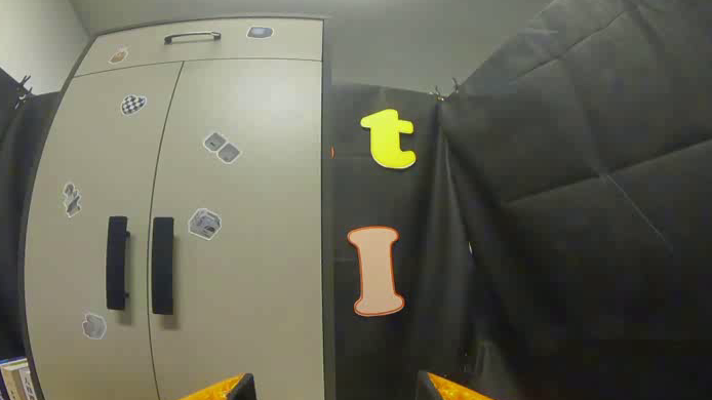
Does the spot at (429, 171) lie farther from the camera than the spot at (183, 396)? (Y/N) Y.
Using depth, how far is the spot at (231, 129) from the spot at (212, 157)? Best guess: 5.8cm.
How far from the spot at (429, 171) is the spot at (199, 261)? Just about 87.8cm.
